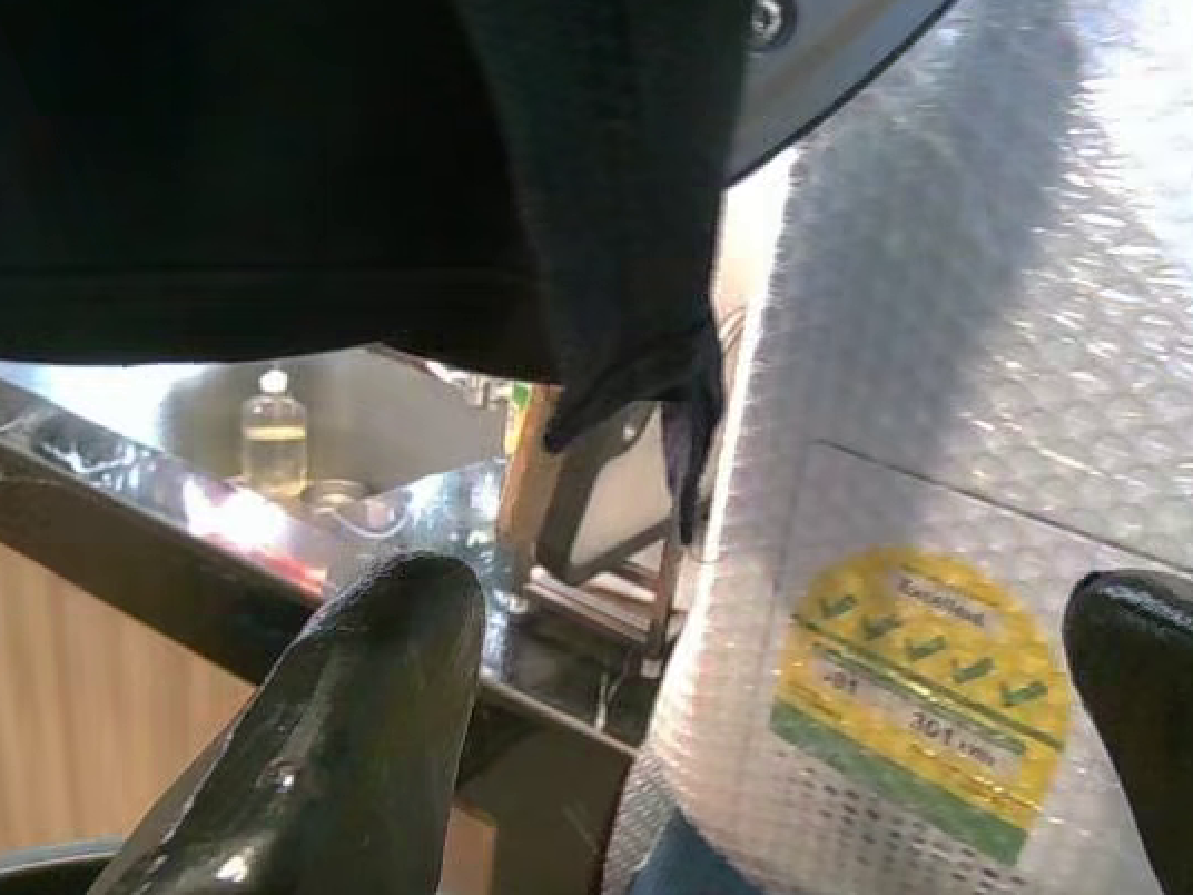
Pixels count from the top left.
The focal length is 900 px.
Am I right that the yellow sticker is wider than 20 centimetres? No.
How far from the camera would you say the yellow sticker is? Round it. Approx. 25 centimetres.
